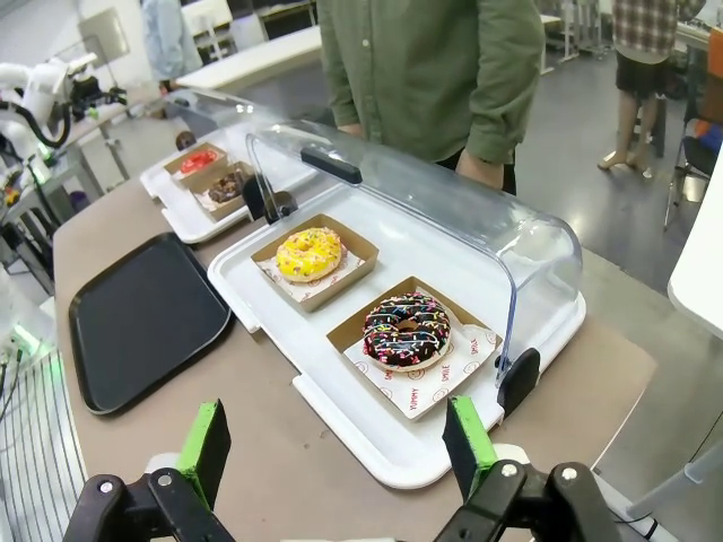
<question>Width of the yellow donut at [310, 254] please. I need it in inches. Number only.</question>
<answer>3.4</answer>
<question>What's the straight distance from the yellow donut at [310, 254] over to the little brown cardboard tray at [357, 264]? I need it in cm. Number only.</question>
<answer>6.6</answer>
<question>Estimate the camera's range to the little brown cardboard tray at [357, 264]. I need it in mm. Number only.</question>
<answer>542</answer>
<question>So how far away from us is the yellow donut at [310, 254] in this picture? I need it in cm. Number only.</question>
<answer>51.6</answer>
